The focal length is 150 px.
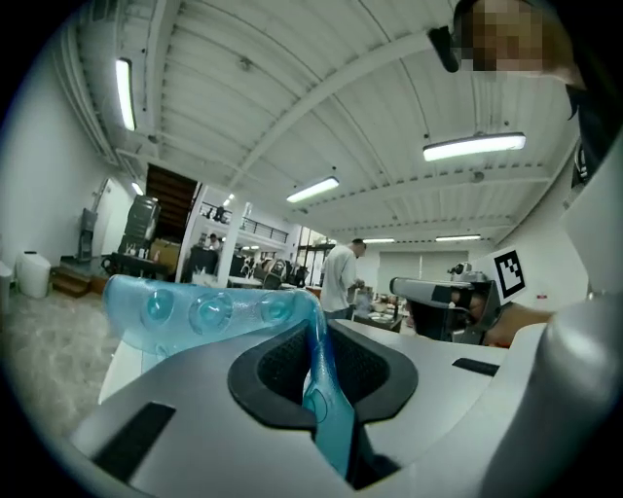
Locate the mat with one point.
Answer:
[210, 311]

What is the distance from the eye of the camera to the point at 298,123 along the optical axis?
1.48 m

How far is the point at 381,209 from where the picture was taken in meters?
3.24

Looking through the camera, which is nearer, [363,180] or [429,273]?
[363,180]

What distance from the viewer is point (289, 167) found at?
2.35m

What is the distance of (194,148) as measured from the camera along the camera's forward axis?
178.4 cm

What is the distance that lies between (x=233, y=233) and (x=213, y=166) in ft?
4.89

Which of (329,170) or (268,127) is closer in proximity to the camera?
(268,127)

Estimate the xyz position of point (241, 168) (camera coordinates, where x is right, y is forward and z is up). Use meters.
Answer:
(-1.276, 2.245, 1.388)

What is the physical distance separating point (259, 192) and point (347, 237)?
10.210 ft

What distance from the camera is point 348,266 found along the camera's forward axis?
1647 mm

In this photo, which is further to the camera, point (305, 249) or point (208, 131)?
point (305, 249)

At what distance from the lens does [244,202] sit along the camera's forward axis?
10.614ft

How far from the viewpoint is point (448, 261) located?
398.7 centimetres

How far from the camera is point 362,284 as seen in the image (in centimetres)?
225.6

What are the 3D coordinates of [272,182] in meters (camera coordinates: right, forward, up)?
(-0.888, 2.855, 1.365)

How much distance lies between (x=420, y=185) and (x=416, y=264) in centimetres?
388.5

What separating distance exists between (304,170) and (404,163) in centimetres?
162.1
